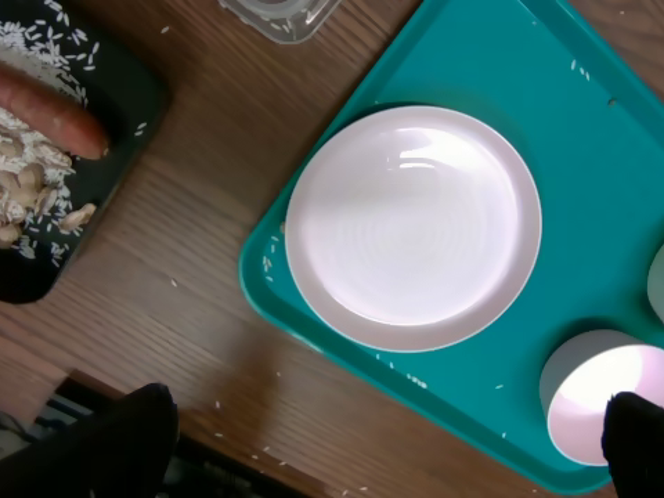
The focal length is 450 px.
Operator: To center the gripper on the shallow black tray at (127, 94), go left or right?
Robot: That's left.
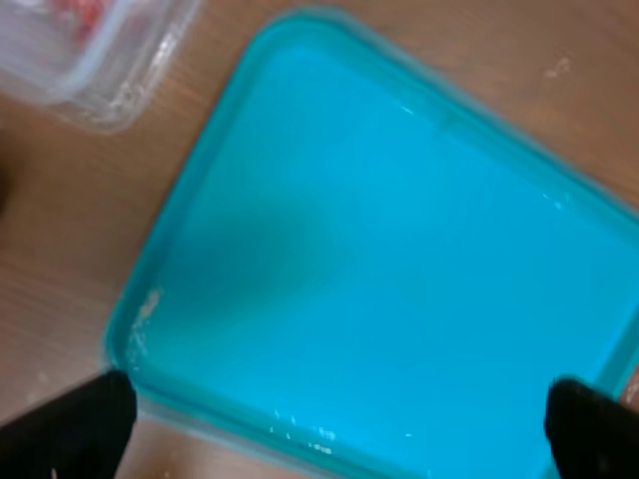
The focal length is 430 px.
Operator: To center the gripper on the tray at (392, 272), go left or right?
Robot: That's right.
